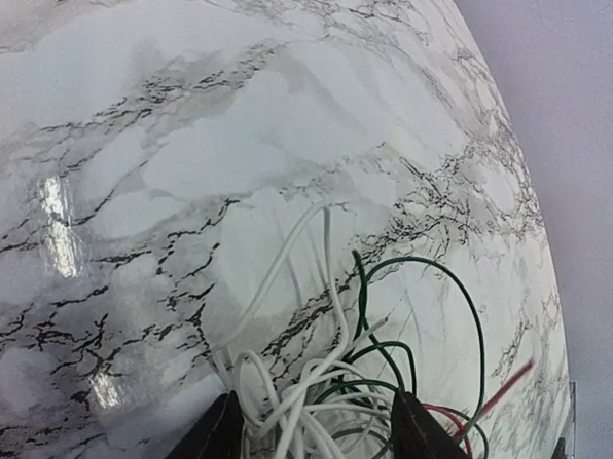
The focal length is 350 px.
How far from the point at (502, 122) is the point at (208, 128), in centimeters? ~35.6 centimeters.
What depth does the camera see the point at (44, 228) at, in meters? ~0.076 meters.
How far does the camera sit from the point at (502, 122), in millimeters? ~343 millimeters.
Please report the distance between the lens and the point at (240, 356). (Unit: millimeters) ~101 millimeters.
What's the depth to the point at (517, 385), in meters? ~0.232 meters.
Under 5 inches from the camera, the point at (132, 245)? Yes.
